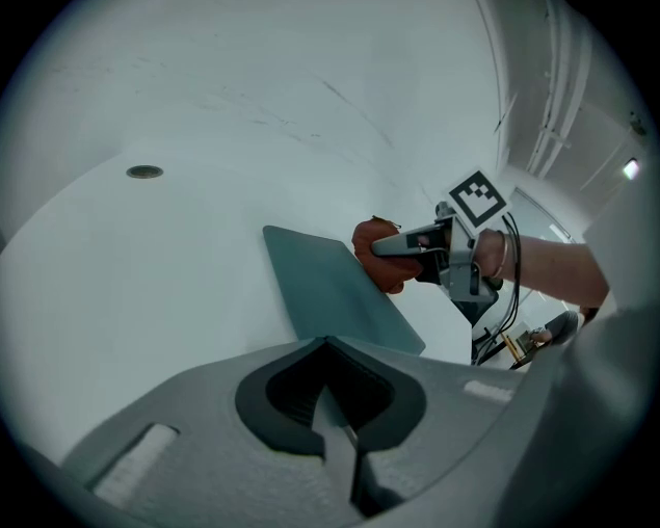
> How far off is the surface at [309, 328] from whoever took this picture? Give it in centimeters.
14.3
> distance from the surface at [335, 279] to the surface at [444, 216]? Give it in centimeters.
15.6
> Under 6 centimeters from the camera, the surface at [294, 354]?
no
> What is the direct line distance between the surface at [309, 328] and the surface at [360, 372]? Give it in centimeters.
8.1
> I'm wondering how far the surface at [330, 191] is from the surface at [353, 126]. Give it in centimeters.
22.1
